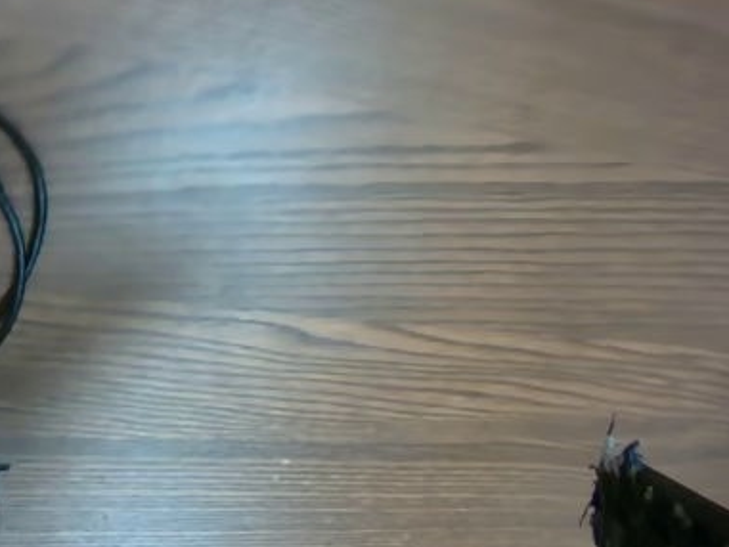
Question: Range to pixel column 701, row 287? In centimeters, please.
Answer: around 46.5 cm

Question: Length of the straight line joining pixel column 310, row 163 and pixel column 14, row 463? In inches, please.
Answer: around 8.5 in

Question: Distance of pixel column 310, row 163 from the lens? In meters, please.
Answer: around 0.335 m

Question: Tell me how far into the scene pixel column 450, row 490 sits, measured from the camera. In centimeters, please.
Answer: around 40.1 cm

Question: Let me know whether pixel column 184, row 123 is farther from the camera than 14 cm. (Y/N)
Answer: Y

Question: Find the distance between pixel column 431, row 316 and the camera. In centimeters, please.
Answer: around 37.8 cm

